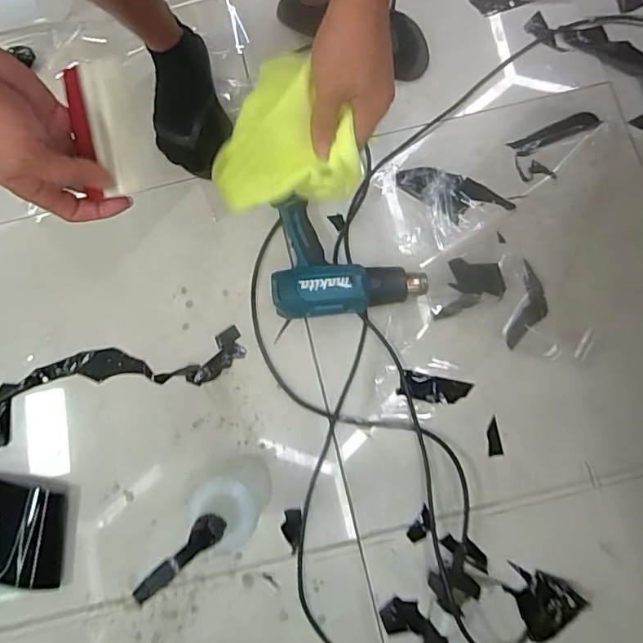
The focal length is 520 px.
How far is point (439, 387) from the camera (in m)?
0.785
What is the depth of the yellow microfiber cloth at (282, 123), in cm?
45.5
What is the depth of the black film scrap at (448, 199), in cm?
84.5
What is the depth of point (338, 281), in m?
0.757
